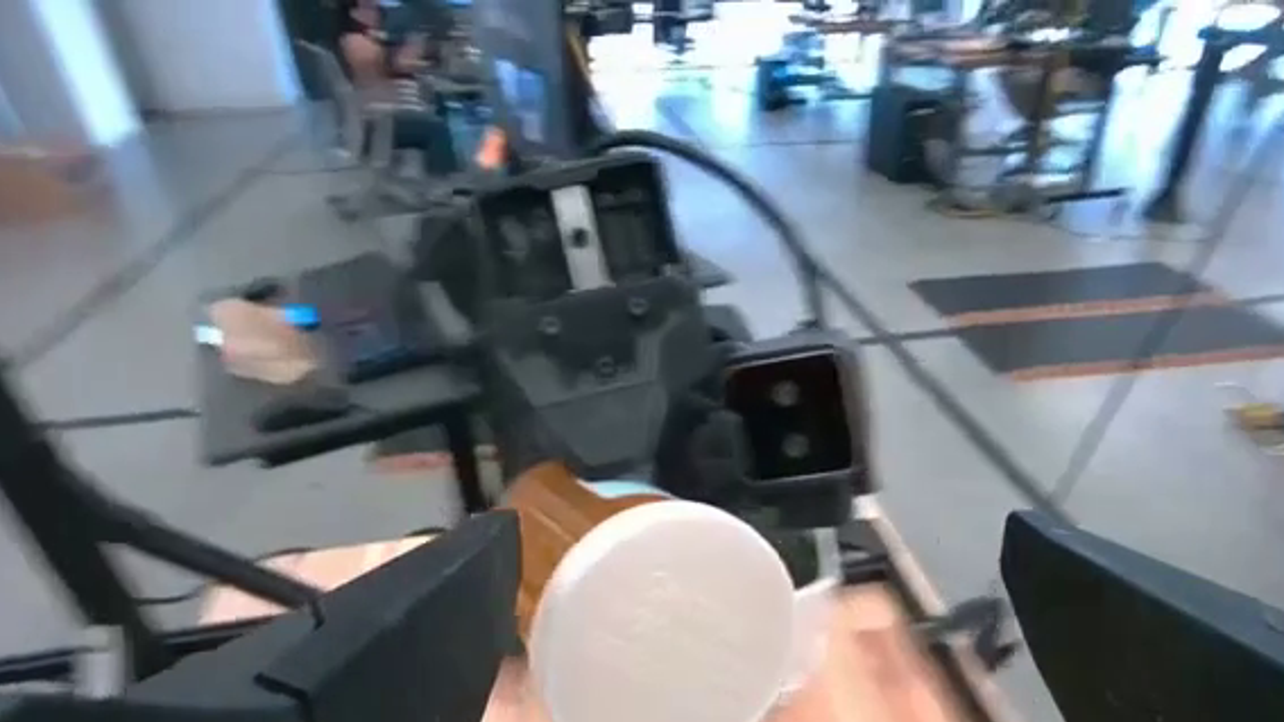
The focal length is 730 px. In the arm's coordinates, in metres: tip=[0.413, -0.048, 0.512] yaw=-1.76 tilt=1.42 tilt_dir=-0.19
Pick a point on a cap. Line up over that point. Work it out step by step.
Cap: pixel (657, 630)
Where the gripper would land: (766, 609)
Error right in the picture: about -0.017 m
Error up in the picture: about -0.003 m
Picture right, in the arm's axes = (cos(yaw), sin(yaw)) = (cos(-1.76), sin(-1.76)) = (-0.188, -0.982)
Picture up, in the arm's axes = (-sin(yaw), cos(yaw)) = (0.982, -0.188)
Move = error right * picture right + error up * picture up = -0.017 * (-0.188, -0.982) + (-0.003) * (0.982, -0.188) = (0.000, 0.017) m
Goal = tip + move = (0.413, -0.048) + (0.000, 0.017) = (0.413, -0.031) m
Length of the move = sqrt(0.000^2 + 0.017^2) = 0.017 m
Already lined up (within 0.02 m)? 0.017 < 0.02, so yes
